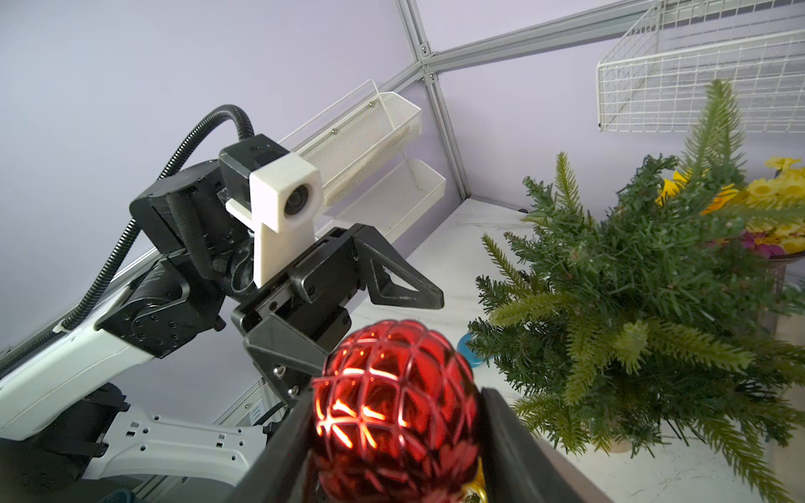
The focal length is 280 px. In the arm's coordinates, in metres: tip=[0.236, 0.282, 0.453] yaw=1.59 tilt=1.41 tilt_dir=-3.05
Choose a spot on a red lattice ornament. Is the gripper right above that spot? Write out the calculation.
Red lattice ornament: at (395, 393)
Where the gripper would land: (399, 407)
Gap right in the image ≈ 0.009 m
Gap up in the image ≈ -0.008 m, after correcting for the viewing angle (in raw pixels, the point is above the landing spot)
Image right, in the arm's axes = (cos(yaw), sin(yaw)) = (cos(1.59), sin(1.59)) = (-0.019, 1.000)
Image up, in the arm's axes = (-sin(yaw), cos(yaw)) = (-1.000, -0.019)
Move = gap right × image right + gap up × image up = 0.009 × (-0.019, 1.000) + (-0.008) × (-1.000, -0.019) = (0.008, 0.009) m
Goal = tip + move = (0.236, 0.282) + (0.008, 0.009) = (0.244, 0.291) m
Distance to move = √(0.008² + 0.009²) = 0.012 m
Lined up (within 0.02 m)? 0.012 < 0.02, so yes
